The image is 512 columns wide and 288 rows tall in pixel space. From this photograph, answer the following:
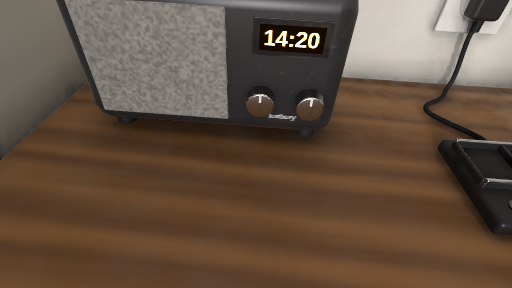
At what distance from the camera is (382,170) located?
0.28m

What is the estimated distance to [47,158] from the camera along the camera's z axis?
0.28 m

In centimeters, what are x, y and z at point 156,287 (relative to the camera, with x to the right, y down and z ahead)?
(-6.7, 9.7, 18.8)

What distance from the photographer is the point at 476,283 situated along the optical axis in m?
0.20

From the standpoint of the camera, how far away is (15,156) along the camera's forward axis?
0.28 metres

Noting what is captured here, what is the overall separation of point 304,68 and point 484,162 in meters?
0.20

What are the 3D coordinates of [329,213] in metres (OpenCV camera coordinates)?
(0.063, 0.060, 0.239)

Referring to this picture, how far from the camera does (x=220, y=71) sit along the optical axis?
0.26 meters

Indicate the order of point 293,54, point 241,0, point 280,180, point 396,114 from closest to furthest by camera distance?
point 241,0
point 293,54
point 280,180
point 396,114

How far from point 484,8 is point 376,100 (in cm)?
15.8

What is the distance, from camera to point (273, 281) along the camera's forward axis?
194 mm

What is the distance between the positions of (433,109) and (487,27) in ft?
0.42

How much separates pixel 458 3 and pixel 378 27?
0.10 m

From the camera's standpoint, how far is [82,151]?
286 mm

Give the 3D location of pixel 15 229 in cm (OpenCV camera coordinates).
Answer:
(-18.7, 6.6, 21.6)

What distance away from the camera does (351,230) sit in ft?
0.75

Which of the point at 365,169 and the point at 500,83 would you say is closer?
the point at 365,169

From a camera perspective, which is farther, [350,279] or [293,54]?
[293,54]

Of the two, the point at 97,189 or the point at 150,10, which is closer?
the point at 150,10

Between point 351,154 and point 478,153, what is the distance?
0.410 feet

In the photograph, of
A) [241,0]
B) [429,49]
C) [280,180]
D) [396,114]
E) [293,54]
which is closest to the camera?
[241,0]

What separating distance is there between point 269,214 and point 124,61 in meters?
0.19

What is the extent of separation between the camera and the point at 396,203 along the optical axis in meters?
0.25
